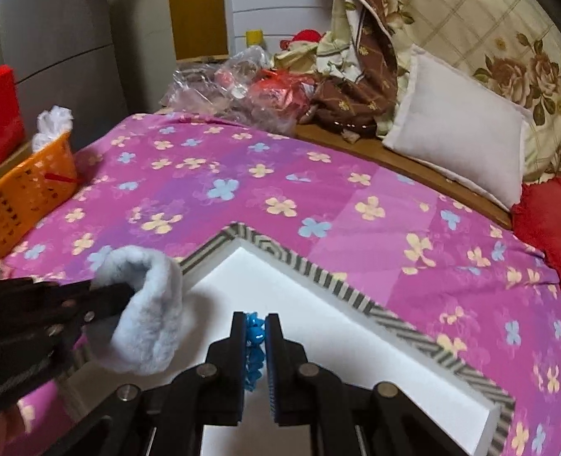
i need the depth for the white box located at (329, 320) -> 0.207 metres.
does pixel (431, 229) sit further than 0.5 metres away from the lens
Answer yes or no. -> No.
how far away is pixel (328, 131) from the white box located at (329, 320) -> 0.551 metres.
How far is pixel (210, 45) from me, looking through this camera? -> 0.879 metres.
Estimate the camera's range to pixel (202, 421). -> 0.057 metres.
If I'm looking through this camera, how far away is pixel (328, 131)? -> 0.635 metres.
